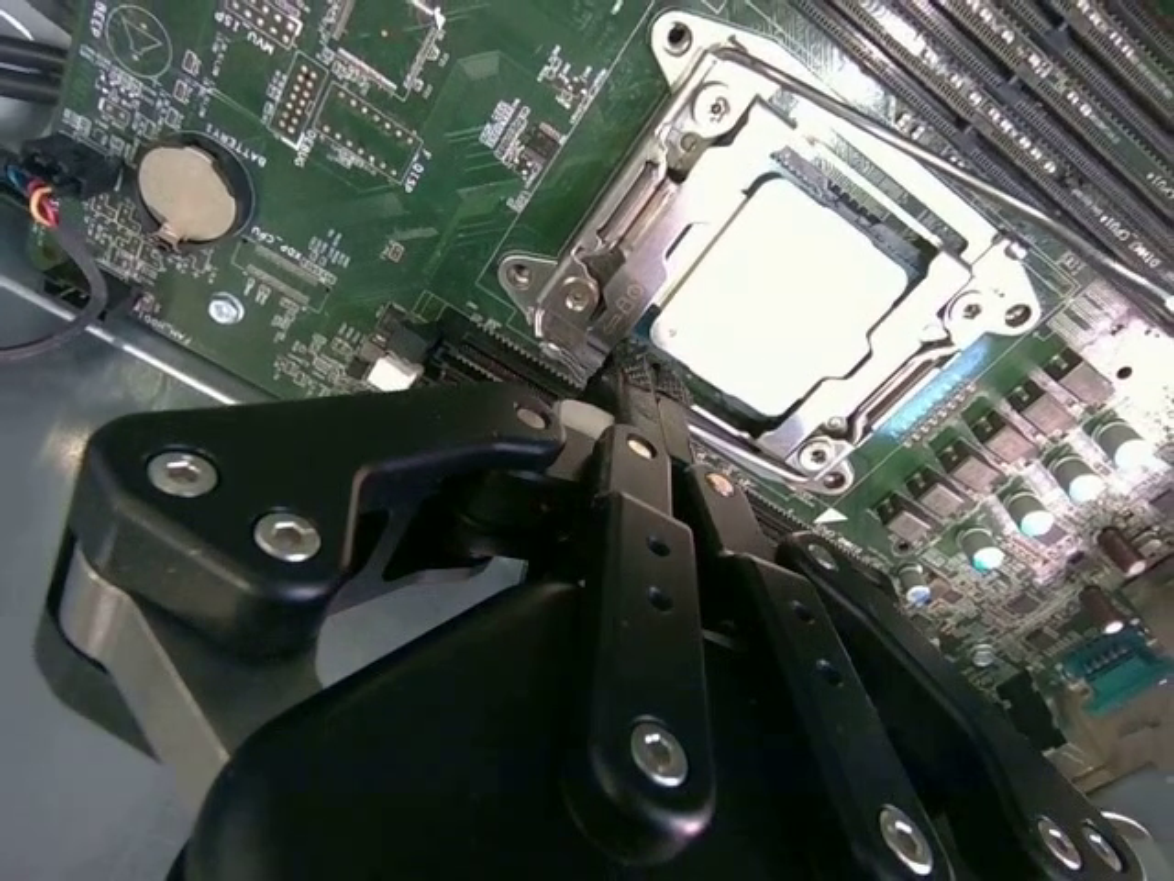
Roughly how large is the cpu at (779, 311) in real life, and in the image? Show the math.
Physical size ≈ 4.3 cm
Edge pixels: (721, 388), (846, 223)
Apparent size = √((846 − 721)² + (388 − 223)²) = 207 px
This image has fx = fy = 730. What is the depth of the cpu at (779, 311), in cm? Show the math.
Distance from the camera = focal length × physical size / apparent size = 730 × 4.3 / 207 = 15.2 cm
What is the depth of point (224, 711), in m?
0.063
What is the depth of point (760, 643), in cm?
8.7
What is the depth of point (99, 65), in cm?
14.1
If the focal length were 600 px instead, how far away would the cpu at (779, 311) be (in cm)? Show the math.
Distance from the camera = focal length × physical size / apparent size = 600 × 4.3 / 207 = 12.5 cm
